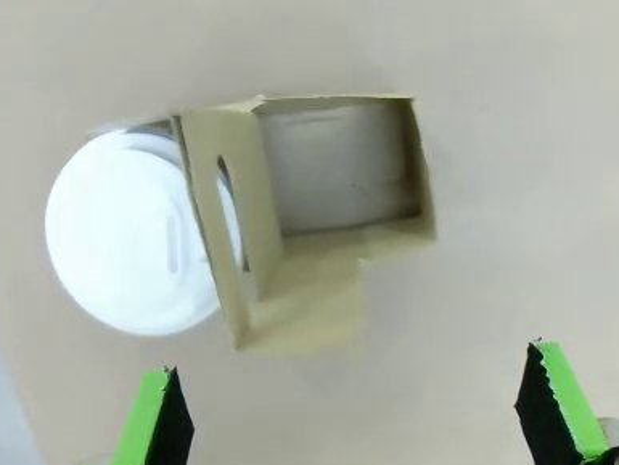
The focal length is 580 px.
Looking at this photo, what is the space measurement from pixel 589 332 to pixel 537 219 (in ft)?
0.331

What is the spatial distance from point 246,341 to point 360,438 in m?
0.266

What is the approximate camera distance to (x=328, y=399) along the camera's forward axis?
0.432m

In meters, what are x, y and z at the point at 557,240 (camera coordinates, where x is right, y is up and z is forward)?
(0.182, -0.006, 0.402)

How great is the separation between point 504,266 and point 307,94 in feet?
0.614

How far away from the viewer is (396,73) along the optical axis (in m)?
0.393

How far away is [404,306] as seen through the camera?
41.8 centimetres

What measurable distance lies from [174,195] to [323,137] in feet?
0.617

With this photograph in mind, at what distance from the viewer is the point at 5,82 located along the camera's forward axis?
41.1 cm

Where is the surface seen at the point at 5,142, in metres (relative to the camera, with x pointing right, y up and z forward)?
(-0.242, 0.071, 0.419)

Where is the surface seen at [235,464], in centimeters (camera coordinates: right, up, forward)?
(-6.0, -18.8, 44.7)

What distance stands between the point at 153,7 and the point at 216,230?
10.54 inches

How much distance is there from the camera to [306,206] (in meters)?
0.410

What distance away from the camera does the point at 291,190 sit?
40.9 cm

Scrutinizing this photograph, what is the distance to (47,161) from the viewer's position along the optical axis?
418 millimetres

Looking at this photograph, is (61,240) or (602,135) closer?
(61,240)

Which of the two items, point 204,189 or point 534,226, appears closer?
point 204,189

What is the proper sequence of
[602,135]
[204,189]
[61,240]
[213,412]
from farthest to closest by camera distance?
[213,412] → [602,135] → [61,240] → [204,189]

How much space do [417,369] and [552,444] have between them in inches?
12.54

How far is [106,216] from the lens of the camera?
0.238 meters

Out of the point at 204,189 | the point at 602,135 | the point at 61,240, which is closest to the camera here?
the point at 204,189

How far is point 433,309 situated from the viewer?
41.6 cm
